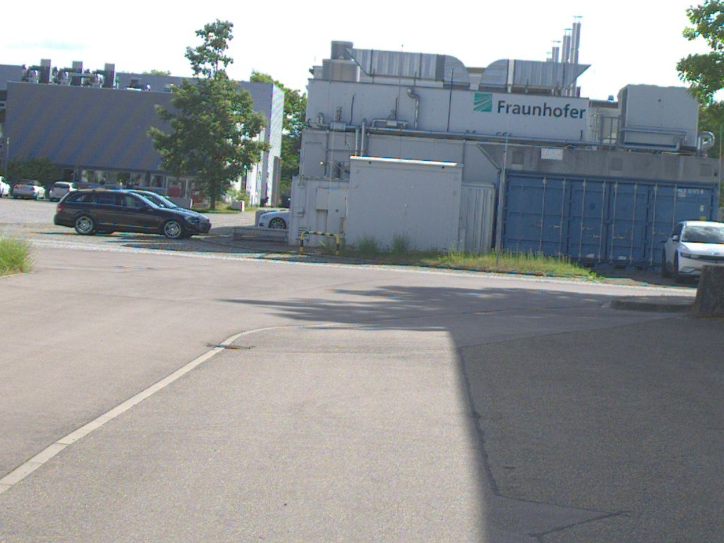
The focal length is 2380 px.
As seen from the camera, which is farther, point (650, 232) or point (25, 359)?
point (650, 232)

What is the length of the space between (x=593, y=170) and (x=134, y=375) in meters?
46.5

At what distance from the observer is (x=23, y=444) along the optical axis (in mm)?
14205

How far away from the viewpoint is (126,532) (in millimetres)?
10825

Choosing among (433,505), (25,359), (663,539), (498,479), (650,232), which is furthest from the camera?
(650,232)

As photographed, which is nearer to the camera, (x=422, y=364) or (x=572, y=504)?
(x=572, y=504)

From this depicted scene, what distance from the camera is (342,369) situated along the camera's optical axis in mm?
21996

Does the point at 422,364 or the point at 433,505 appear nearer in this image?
the point at 433,505

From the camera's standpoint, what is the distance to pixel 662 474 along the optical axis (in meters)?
14.1

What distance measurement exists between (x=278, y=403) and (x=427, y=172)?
4764cm

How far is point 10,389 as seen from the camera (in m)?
17.9

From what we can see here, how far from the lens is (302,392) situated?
19327 millimetres

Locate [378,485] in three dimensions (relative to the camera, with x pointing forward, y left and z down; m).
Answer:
(12.90, -0.09, 1.15)

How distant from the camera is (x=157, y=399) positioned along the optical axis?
60.0ft

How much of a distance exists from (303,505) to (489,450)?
10.3 ft

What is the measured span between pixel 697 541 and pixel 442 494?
1.71 metres

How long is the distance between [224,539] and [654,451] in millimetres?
5336

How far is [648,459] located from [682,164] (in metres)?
51.5

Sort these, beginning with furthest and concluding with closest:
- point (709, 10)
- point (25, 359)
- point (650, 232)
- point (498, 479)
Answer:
point (650, 232)
point (709, 10)
point (25, 359)
point (498, 479)

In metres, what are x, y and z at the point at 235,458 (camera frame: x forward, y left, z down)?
(13.94, 0.74, 1.09)

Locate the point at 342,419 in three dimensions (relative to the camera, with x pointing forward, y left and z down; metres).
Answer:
(16.84, 0.14, 1.04)

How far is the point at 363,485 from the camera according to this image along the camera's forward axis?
42.3 feet

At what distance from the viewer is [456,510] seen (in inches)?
471
